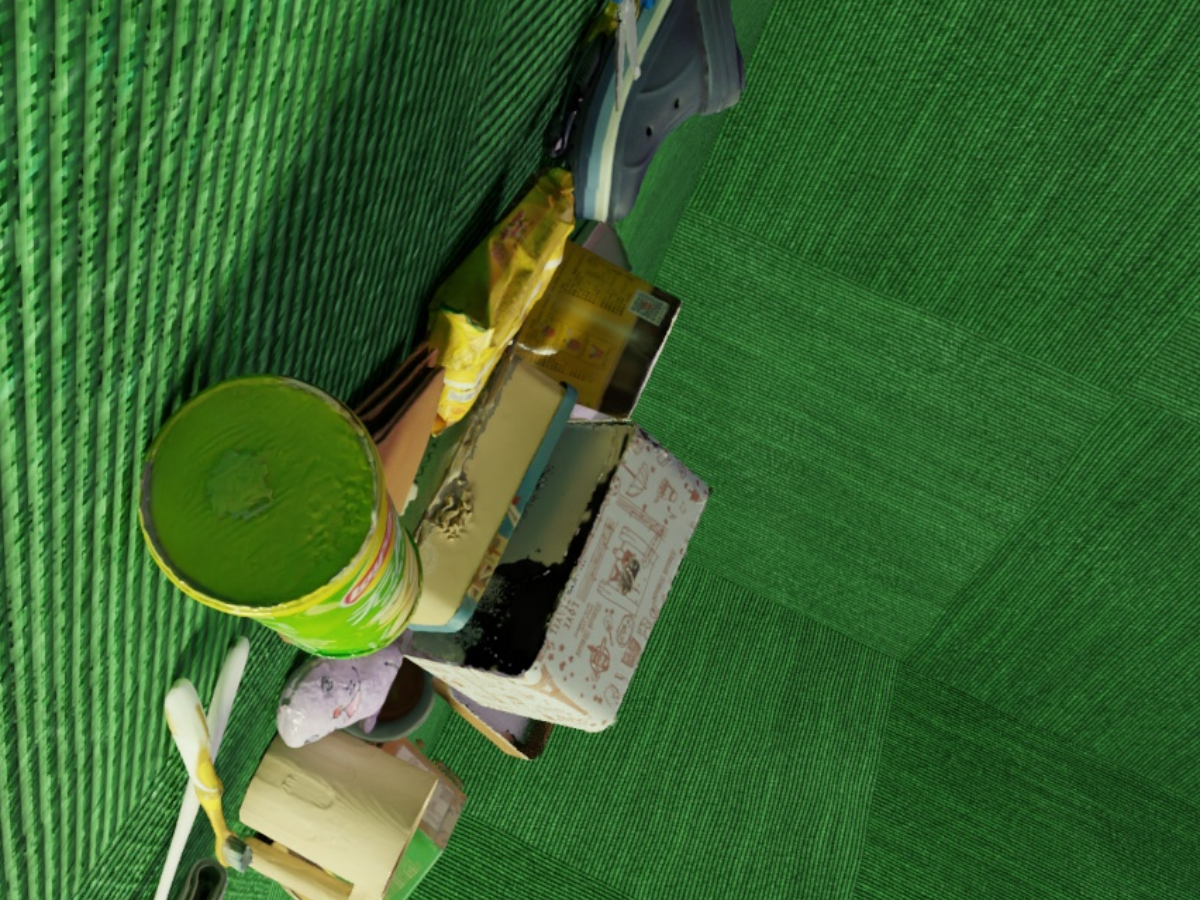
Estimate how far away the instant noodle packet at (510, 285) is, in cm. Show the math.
Endpoints: (573, 195), (436, 413)
Physical span ≈ 14.0 cm
Span in the image = √((573 - 436)² + (413 - 195)²) = 257 px
Focal length ≈ 1290 px
Distance from the camera = focal length × physical span / span in the image = 1290 × 14.0 / 257 = 70.3 cm
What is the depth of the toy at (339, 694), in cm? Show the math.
Endpoints: (276, 714), (402, 662)
Physical span ≈ 8.3 cm
Span in the image = √((402 - 276)² + (714 - 662)²) = 136 px
Distance from the camera = focal length × physical span / span in the image = 1290 × 8.3 / 136 = 78.7 cm
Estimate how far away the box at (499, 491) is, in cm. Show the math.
Endpoints: (539, 368), (409, 628)
Physical span ≈ 17.5 cm
Span in the image = √((539 - 409)² + (628 - 368)²) = 291 px
Distance from the camera = focal length × physical span / span in the image = 1290 × 17.5 / 291 = 77.6 cm
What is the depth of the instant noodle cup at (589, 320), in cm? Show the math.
Endpoints: (644, 280), (578, 404)
Physical span ≈ 9.9 cm
Span in the image = √((644 - 578)² + (404 - 280)²) = 140 px
Distance from the camera = focal length × physical span / span in the image = 1290 × 9.9 / 140 = 91.2 cm
